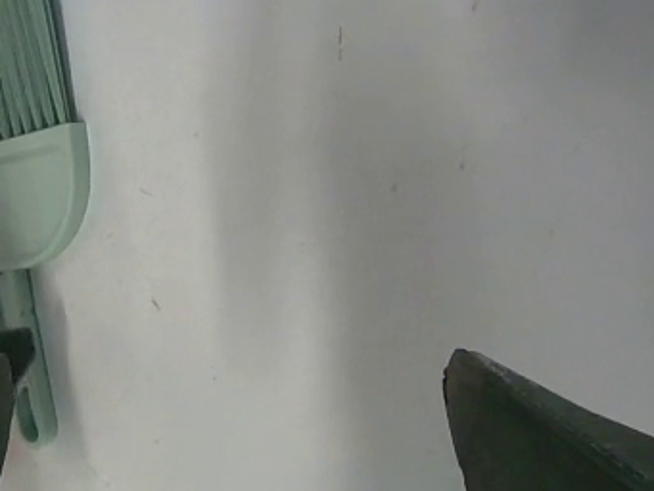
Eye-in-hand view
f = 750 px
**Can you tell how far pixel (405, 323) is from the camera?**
About 22.6 cm

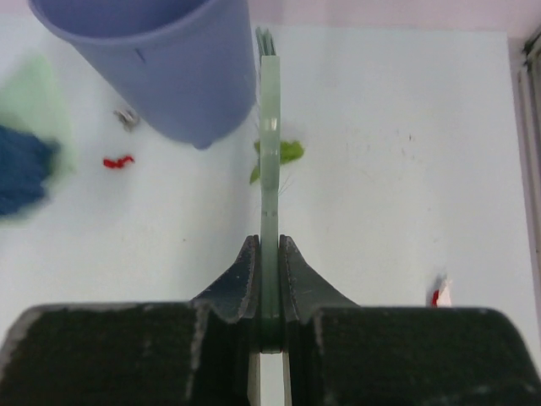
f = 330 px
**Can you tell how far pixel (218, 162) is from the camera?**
About 56.4 cm

